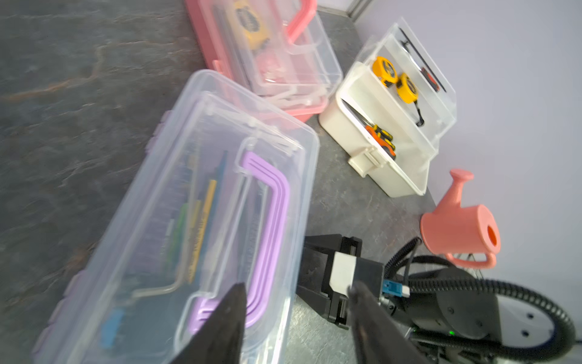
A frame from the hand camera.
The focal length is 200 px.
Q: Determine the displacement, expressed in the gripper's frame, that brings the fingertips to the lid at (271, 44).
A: 2.6 centimetres to the left, 11.2 centimetres up, 22.6 centimetres forward
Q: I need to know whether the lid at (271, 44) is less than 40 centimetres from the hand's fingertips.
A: Yes
